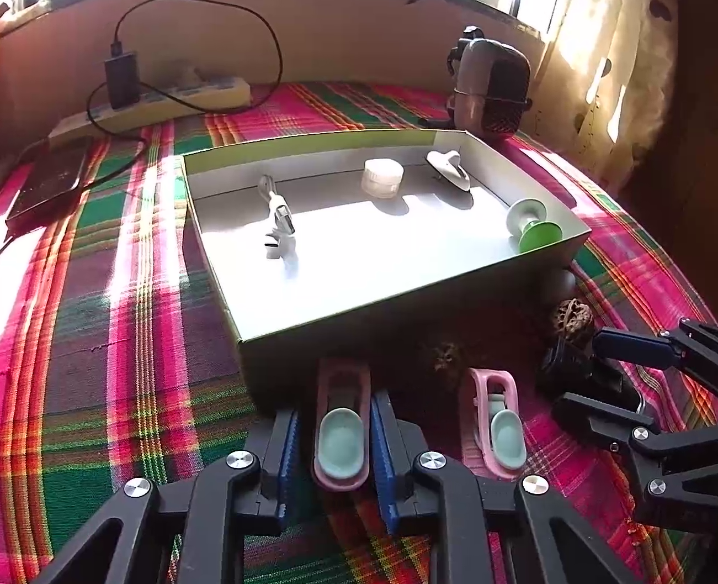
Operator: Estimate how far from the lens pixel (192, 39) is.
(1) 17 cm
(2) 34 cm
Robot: 2
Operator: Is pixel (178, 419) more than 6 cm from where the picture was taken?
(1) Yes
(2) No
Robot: 1
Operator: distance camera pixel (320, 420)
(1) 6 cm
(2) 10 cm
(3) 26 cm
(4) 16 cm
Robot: 2
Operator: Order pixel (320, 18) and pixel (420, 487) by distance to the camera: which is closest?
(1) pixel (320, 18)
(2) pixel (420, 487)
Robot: 2
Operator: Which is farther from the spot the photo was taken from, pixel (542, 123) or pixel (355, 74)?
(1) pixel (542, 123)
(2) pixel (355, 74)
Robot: 1
